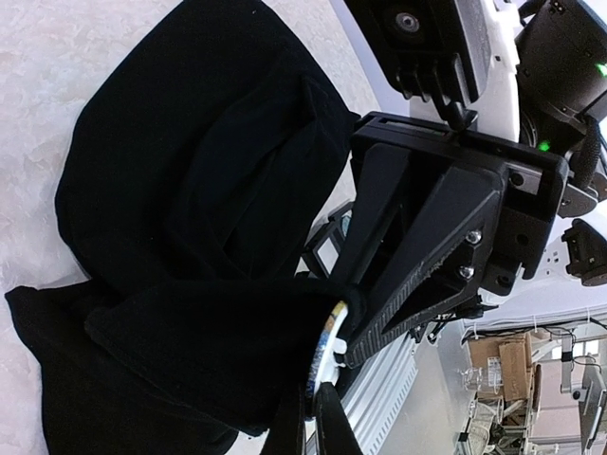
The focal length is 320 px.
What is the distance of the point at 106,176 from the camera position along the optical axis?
23.1cm

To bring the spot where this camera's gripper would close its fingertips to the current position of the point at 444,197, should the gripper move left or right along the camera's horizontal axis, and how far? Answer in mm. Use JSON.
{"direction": "right", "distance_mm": 49}

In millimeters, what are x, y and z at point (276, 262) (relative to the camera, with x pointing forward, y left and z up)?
(343, 27, -39)

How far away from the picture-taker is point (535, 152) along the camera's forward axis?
10.7 cm

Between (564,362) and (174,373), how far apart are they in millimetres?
988

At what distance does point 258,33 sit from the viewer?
385 mm

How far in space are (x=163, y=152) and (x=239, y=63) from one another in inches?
6.23

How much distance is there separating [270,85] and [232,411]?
37.2cm

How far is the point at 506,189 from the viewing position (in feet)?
0.37

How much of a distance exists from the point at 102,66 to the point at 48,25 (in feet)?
0.24

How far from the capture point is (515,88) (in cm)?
10.3

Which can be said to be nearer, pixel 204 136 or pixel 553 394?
pixel 204 136

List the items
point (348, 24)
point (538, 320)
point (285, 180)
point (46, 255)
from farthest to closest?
point (538, 320), point (348, 24), point (285, 180), point (46, 255)

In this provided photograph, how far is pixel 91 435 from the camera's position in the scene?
0.17 m

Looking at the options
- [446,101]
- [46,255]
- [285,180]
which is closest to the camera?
[446,101]

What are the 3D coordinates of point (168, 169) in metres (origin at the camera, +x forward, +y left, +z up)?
(0.272, 0.117, 0.048)

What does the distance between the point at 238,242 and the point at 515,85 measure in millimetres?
263

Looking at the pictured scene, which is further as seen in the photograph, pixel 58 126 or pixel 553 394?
pixel 553 394

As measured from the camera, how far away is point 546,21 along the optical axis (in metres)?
0.12

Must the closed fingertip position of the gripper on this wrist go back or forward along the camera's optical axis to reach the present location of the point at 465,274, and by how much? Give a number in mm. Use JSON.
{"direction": "forward", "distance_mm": 32}

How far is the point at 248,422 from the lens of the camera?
0.09 meters

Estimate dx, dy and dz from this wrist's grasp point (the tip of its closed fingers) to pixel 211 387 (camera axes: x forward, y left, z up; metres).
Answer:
(0.007, 0.031, -0.002)

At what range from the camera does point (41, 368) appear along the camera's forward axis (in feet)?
0.54

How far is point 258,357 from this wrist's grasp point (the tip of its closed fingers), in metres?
0.02

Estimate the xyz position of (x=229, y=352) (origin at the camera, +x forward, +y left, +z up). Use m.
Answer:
(0.106, 0.025, -0.044)

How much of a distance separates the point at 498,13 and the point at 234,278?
10.78 inches

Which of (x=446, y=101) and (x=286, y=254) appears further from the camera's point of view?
(x=286, y=254)
